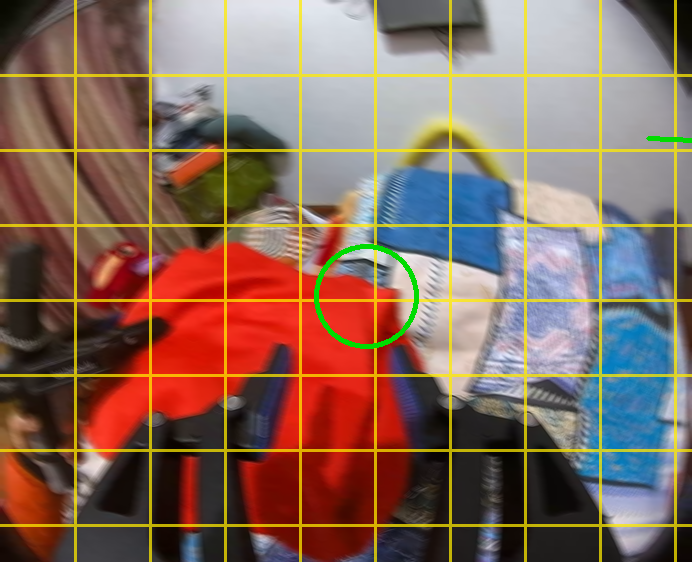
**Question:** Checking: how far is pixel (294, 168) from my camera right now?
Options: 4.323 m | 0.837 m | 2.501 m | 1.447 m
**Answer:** 1.447 m

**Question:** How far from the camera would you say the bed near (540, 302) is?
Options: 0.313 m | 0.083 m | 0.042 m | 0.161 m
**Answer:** 0.313 m

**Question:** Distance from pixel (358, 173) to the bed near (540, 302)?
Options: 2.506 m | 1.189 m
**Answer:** 1.189 m

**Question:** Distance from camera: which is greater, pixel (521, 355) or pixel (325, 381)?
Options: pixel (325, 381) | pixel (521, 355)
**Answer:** pixel (521, 355)

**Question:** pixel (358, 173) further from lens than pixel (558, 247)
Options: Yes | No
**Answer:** Yes

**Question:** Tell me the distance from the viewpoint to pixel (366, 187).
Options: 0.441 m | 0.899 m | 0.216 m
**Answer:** 0.441 m

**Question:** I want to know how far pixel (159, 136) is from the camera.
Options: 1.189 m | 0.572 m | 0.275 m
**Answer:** 1.189 m

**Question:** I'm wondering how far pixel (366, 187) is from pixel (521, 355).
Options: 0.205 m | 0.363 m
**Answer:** 0.363 m

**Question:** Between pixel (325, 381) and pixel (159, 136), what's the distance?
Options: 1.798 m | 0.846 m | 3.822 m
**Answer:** 1.798 m

